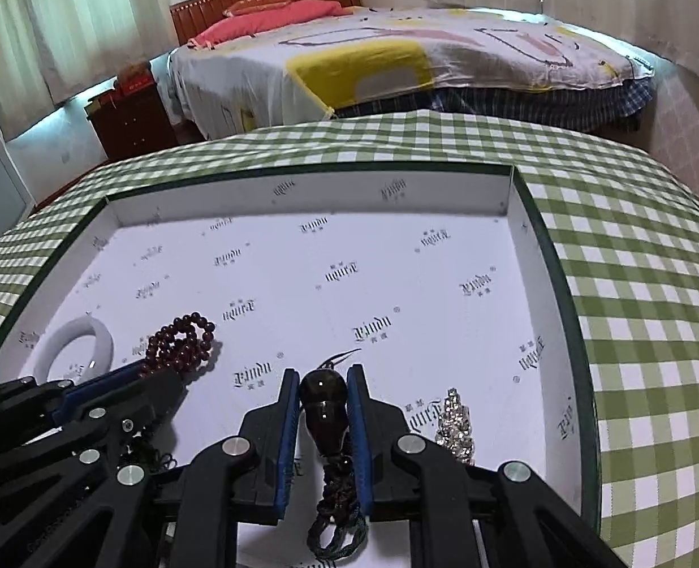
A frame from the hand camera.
- Of the pendant located at (326, 404) and the spot at (179, 494), which lies nearer to the camera? Tell me briefly.
- Closer: the spot at (179, 494)
- what is distance between the pendant located at (326, 404) and the spot at (460, 427)
[millimeters] Tell me briefly.
- Straight line: 50 millimeters.
- Distance, the cluster ornament located at (456, 421) to the spot at (310, 392)? [millimeters] Tell me briefly.
- Best guess: 55 millimeters.
- Need depth of the cluster ornament located at (456, 421) from the camera. [millimeters] Answer in a sentence.
- I'd say 118 millimeters.
